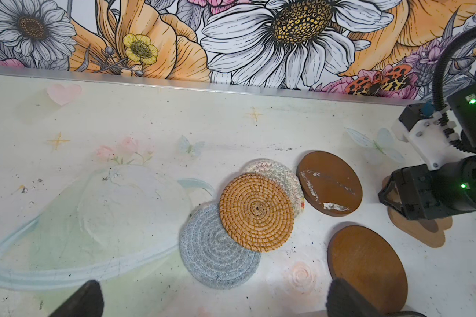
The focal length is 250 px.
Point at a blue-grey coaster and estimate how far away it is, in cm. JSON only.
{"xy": [222, 264], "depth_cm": 31.2}
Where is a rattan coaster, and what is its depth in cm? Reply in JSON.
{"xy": [256, 209], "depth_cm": 35.3}
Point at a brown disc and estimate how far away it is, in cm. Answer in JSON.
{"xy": [332, 187], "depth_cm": 40.1}
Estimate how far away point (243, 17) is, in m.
0.42
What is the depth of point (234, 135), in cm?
43.8
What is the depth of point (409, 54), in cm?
51.8
